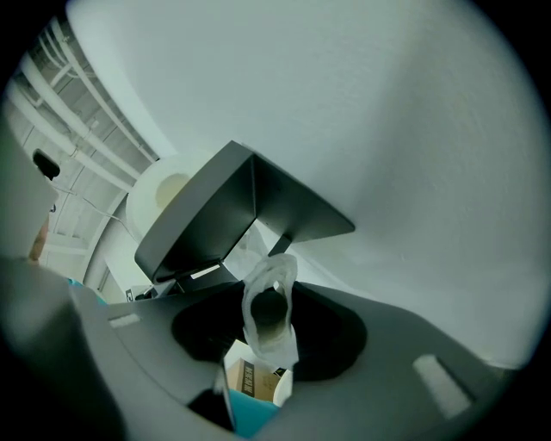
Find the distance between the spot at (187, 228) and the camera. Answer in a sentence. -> Relative to the camera, the spot at (187, 228) sits at a depth of 6.6 cm.
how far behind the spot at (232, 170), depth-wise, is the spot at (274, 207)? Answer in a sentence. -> From the viewpoint, the spot at (274, 207) is farther than the spot at (232, 170) by approximately 6.5 cm.
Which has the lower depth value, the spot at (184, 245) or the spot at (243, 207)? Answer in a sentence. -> Between the spot at (243, 207) and the spot at (184, 245), the nearer to the camera turns out to be the spot at (184, 245).
